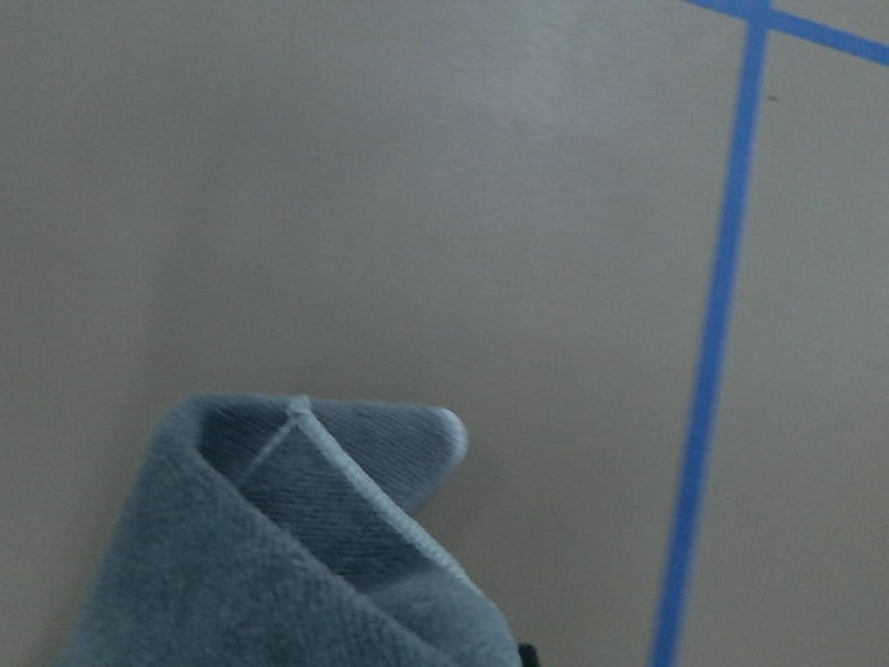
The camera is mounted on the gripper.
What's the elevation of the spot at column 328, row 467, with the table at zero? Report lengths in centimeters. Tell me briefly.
It's 3.0 cm up.
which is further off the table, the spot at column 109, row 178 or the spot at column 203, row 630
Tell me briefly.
The spot at column 203, row 630 is higher.
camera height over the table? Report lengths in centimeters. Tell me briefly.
It's 22.8 cm up.
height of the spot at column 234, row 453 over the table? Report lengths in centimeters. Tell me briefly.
It's 2.5 cm up.
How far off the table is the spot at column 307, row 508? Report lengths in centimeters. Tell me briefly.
Its height is 3.1 cm.
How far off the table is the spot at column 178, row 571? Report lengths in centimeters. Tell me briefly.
Its height is 4.1 cm.
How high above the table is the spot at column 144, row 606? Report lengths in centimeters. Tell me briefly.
Its height is 3.6 cm.
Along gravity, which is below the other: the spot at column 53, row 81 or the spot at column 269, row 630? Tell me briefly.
The spot at column 53, row 81 is lower.
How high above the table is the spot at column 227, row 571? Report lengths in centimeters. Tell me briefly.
Its height is 5.2 cm.
